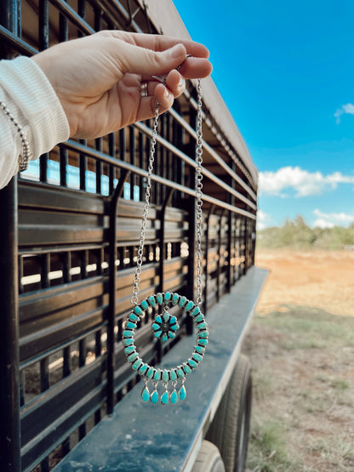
(1) the depth at the necklace?
A. 20.2 centimeters
B. 82.1 centimeters
C. 40.7 centimeters
Solution: C. 40.7 centimeters
(2) What's the span of the necklace along its longest direction?
A. 19.0 centimeters
B. 30.0 centimeters
Solution: B. 30.0 centimeters
